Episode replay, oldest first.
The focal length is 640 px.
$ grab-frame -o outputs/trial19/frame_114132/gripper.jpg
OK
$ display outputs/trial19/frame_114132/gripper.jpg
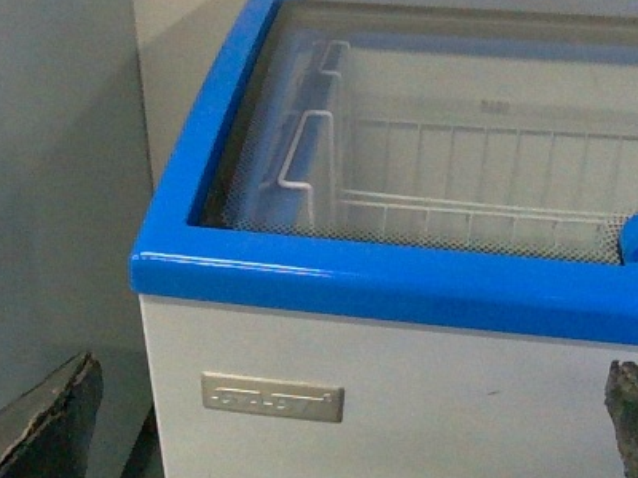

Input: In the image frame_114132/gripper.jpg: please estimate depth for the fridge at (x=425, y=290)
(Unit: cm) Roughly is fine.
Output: Approx. 27 cm
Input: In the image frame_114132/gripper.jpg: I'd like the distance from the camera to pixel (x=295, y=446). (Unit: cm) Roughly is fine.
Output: Approx. 33 cm
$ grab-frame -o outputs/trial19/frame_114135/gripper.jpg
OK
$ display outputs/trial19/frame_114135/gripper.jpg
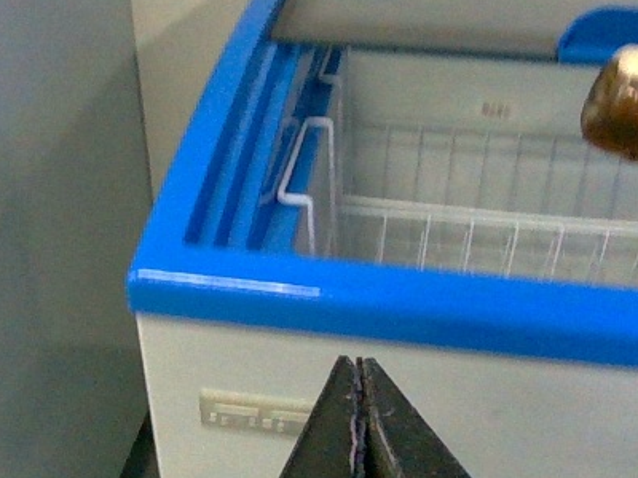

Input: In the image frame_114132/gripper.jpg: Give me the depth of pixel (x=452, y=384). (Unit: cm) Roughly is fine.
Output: Approx. 30 cm
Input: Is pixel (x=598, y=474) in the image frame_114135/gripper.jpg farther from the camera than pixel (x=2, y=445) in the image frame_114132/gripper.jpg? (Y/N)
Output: Y
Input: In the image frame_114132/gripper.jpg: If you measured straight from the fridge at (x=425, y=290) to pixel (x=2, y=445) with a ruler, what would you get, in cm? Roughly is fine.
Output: Approx. 21 cm
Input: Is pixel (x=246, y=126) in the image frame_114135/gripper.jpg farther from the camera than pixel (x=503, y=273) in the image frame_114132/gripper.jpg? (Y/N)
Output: Y
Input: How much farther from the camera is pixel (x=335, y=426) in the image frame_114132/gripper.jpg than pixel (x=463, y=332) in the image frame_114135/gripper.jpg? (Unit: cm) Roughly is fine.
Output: 6 cm
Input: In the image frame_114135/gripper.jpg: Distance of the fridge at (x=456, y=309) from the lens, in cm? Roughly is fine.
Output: Approx. 26 cm
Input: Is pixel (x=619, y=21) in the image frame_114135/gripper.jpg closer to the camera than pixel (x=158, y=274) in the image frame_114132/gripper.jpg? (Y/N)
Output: N
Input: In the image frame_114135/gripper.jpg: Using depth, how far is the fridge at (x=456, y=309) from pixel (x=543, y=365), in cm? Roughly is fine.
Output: Approx. 5 cm
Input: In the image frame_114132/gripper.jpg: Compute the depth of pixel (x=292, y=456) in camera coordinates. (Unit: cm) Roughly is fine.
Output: Approx. 34 cm
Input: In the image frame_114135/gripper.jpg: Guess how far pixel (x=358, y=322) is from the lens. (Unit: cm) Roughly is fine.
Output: Approx. 27 cm
